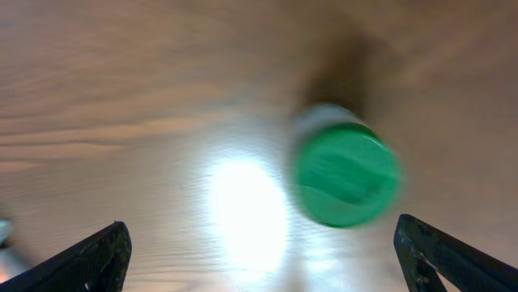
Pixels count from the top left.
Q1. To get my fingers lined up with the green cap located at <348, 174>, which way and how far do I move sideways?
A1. 56 mm to the right

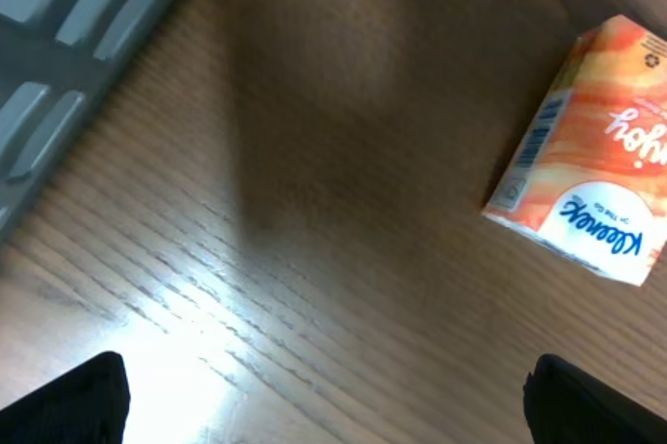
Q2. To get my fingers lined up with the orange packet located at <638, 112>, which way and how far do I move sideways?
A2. 102 mm to the right

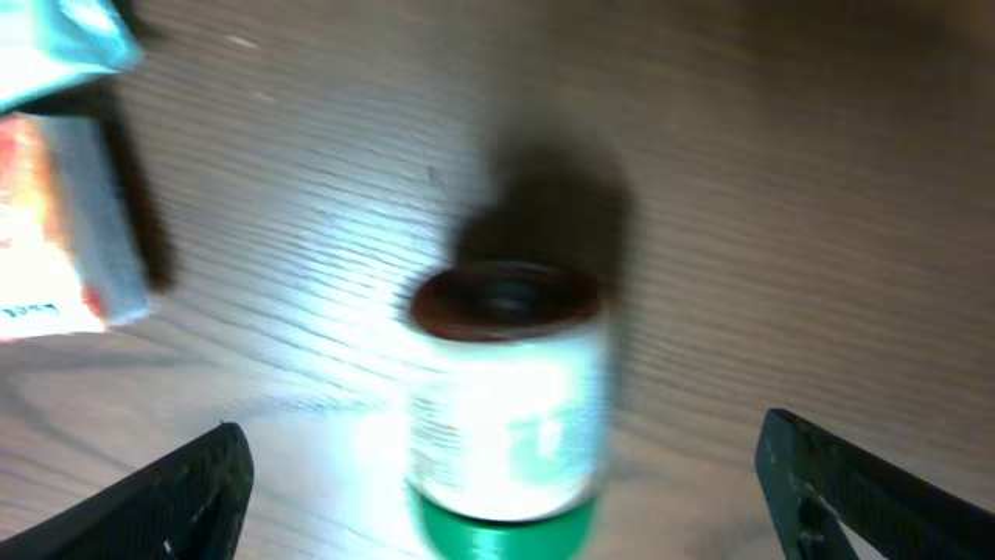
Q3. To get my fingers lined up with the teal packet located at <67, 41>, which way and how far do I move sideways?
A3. 130 mm to the left

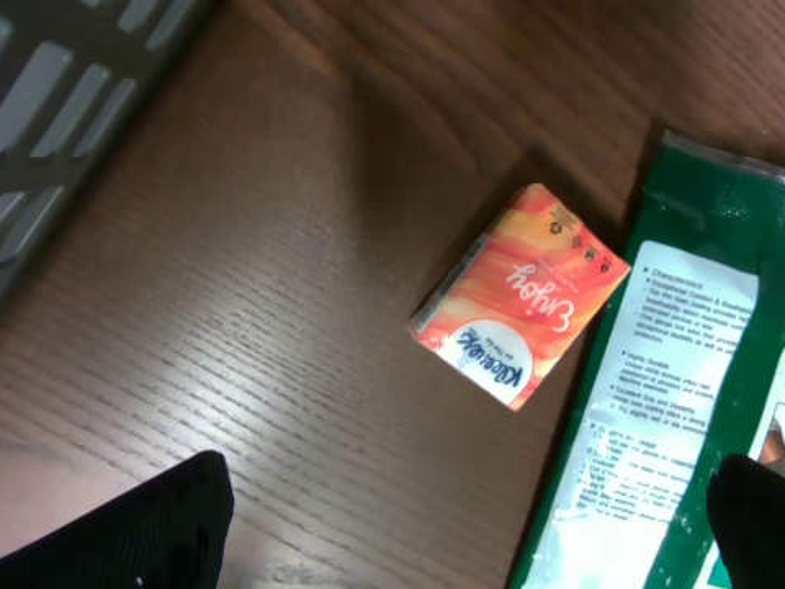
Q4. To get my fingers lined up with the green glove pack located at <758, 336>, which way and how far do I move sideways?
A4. 122 mm to the right

